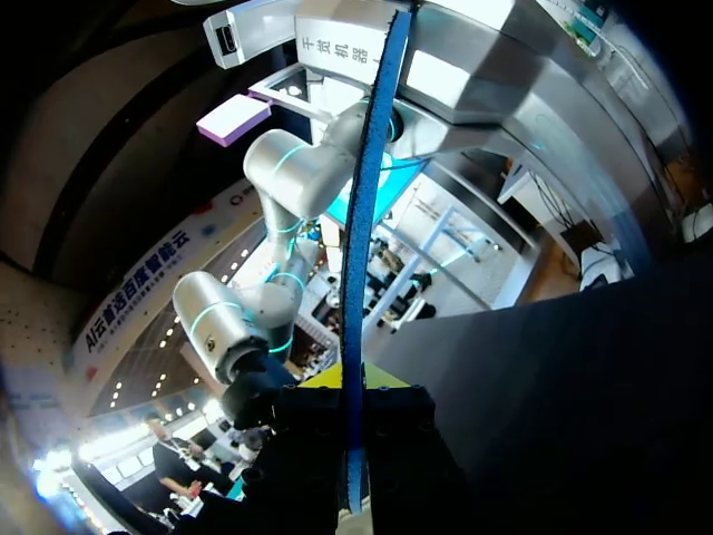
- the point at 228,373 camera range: 251 mm
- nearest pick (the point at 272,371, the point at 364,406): The point at 364,406
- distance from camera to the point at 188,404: 4842 mm
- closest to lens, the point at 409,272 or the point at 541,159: The point at 541,159
